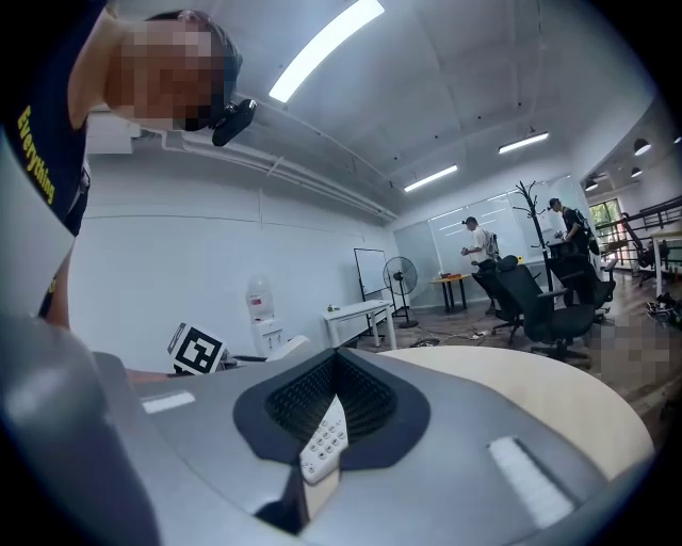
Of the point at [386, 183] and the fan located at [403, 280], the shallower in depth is the fan located at [403, 280].
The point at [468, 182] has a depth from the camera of 10.5 feet.
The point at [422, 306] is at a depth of 13.9 feet.
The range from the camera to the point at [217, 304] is 4.9 feet.
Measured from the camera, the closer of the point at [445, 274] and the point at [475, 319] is the point at [475, 319].
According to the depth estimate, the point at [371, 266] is 10.6 feet from the camera.
